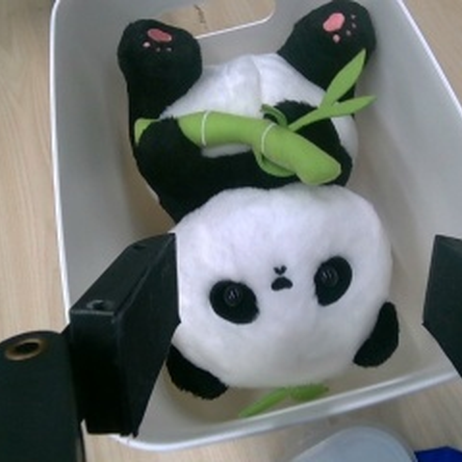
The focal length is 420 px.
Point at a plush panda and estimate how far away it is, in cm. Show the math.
Pixel: (287, 316)
Edge pixels: (267, 192), (287, 385)
Apparent span = √((287 − 267)² + (385 − 192)²) = 194 px
True span ≈ 9.9 cm
Distance from the camera = focal length × true span / apparent span = 420 × 9.9 / 194 = 21.4 cm
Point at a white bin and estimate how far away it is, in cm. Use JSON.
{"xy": [101, 193], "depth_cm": 23.5}
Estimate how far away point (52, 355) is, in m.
0.063
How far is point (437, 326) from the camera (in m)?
0.095
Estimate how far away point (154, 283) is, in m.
0.084
